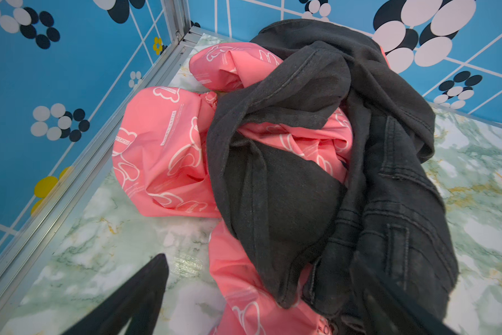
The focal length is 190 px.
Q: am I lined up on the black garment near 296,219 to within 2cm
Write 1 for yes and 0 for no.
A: 0
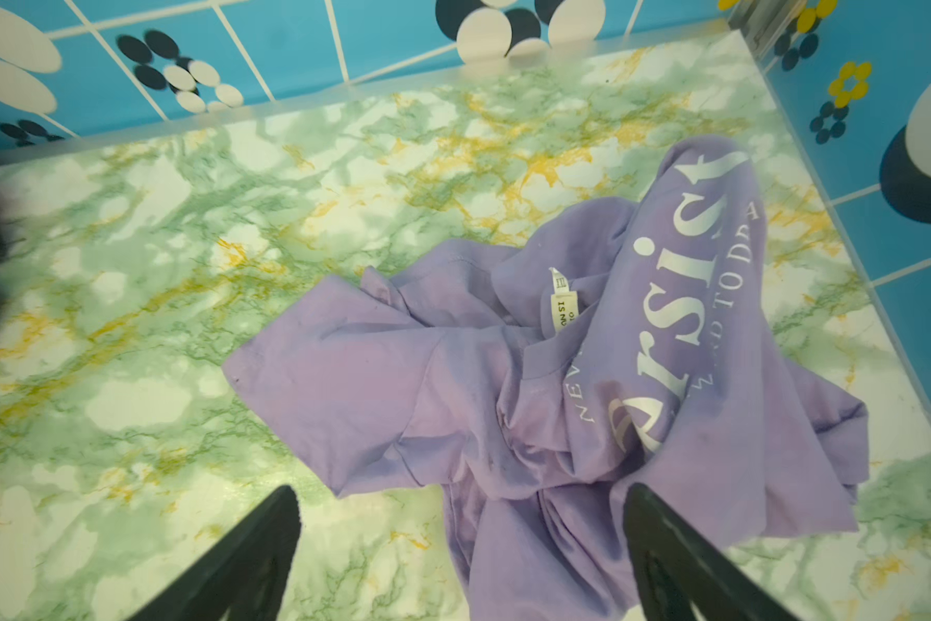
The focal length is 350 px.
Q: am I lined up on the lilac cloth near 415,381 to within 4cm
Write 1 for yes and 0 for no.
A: 0
